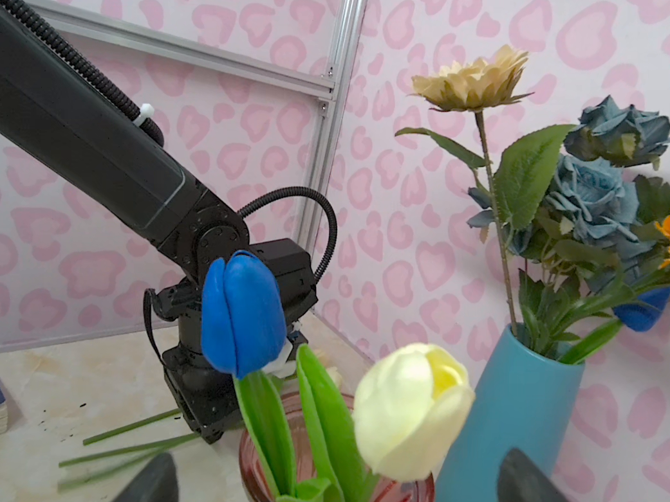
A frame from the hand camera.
(1) From the camera's view, the space between the cream-white tulip seen at column 414, row 409 and the blue tulip seen at column 243, row 312 lies on which side of the cream-white tulip seen at column 414, row 409, left or right?
Solution: left
(2) To guard the blue tulip seen at column 243, row 312 against a sideways collision with the cream-white tulip seen at column 414, row 409, on which side of the blue tulip seen at column 243, row 312 should a bumper go, left or right?
Solution: right
